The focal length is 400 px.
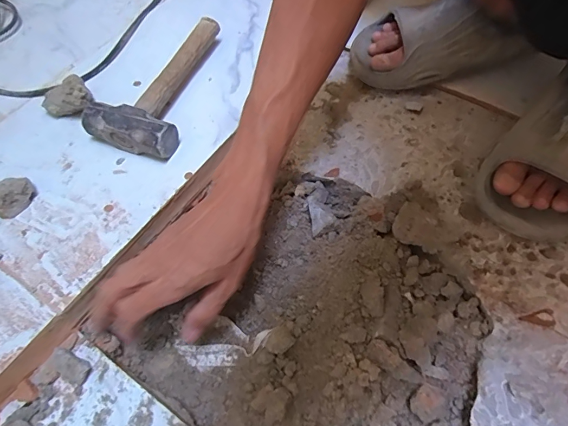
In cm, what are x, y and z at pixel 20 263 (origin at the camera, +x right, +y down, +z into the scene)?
(-25.6, 4.9, 38.7)

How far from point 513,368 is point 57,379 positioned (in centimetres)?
41.7

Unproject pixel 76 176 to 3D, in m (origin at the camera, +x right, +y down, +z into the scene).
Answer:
(-0.231, -0.040, 0.440)

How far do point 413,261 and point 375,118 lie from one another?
0.668 ft

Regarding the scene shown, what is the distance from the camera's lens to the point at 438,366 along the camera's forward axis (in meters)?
0.389

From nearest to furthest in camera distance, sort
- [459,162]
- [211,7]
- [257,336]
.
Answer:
[257,336] < [459,162] < [211,7]

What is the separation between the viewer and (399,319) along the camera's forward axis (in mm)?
389

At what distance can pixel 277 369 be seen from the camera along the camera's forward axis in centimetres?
39.8

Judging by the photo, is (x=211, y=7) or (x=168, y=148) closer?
(x=168, y=148)

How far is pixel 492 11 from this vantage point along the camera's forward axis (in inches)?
18.98

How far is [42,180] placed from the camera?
437 millimetres

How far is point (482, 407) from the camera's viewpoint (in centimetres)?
34.8

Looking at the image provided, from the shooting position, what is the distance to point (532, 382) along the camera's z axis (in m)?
0.359

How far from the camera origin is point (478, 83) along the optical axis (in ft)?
1.736

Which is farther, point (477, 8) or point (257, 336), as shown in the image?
point (477, 8)

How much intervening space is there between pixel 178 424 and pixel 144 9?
554mm

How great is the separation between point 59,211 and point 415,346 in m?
0.381

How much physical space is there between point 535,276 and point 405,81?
0.282 meters

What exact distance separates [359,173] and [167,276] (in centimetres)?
26.0

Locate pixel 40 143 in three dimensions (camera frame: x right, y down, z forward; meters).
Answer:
(-0.283, -0.080, 0.462)

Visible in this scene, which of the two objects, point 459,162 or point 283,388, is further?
point 459,162

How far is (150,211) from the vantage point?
1.360 ft

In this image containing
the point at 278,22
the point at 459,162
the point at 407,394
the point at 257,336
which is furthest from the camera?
the point at 459,162
